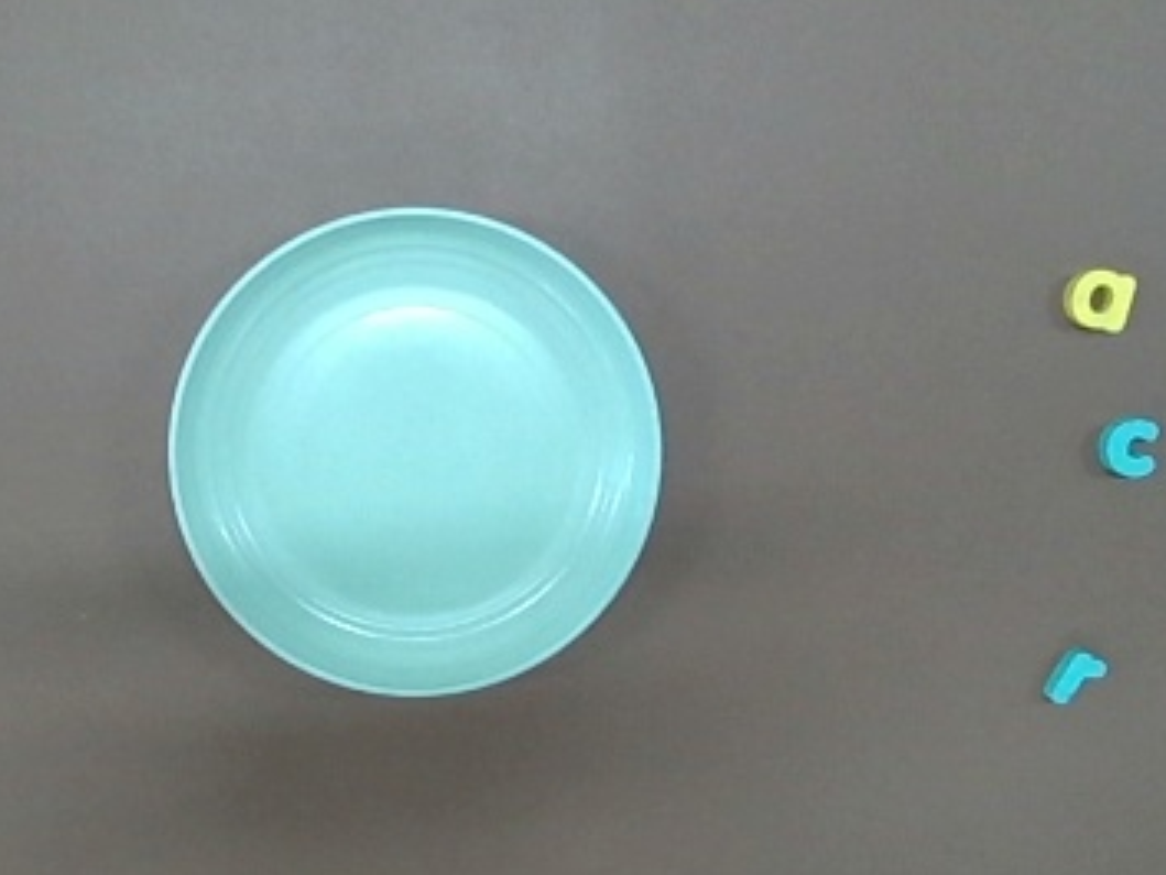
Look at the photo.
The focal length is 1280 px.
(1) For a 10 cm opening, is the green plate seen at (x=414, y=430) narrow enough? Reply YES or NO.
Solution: NO
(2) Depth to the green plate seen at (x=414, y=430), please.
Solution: Roughly 20.8 in.
